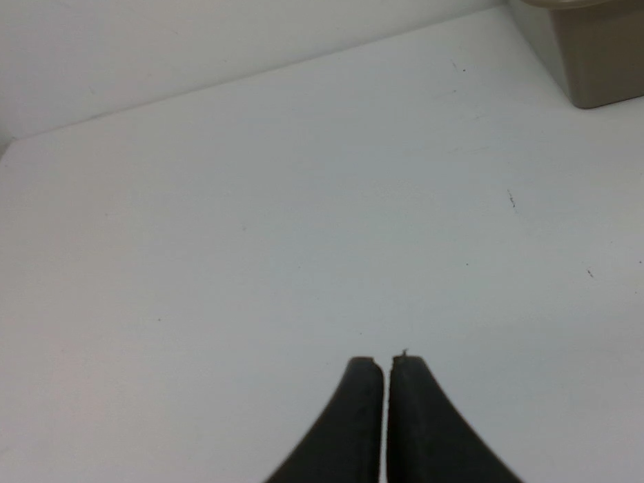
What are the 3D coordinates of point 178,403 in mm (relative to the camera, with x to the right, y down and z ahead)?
(-70, 79, 311)

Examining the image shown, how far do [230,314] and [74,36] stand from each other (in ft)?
1.03

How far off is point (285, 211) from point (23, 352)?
171 mm

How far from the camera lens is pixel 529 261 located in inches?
12.37

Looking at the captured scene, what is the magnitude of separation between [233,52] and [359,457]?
51.9 centimetres

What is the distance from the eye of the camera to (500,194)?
358 mm

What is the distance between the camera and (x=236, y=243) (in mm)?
394

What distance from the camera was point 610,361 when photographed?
0.854 ft

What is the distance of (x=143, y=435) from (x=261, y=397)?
0.189ft

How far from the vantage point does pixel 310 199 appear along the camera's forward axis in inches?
15.98

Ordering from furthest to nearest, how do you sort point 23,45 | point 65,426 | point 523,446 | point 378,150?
1. point 23,45
2. point 378,150
3. point 65,426
4. point 523,446

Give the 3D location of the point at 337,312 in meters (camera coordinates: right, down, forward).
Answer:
(0.008, 0.038, 0.326)

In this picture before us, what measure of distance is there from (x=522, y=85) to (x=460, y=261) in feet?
0.58

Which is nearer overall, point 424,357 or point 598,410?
point 598,410

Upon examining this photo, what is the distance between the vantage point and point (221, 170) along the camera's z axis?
0.46 meters

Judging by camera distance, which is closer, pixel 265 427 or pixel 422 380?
pixel 422 380

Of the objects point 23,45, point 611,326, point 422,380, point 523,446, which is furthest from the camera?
point 23,45

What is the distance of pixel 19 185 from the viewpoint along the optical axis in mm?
527

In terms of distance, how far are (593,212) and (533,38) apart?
0.17 metres

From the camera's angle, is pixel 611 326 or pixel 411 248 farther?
pixel 411 248

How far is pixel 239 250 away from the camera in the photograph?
387 mm

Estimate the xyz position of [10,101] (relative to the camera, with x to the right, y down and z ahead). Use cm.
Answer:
(-26.6, -12.1, 56.3)

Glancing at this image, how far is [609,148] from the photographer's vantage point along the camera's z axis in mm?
362
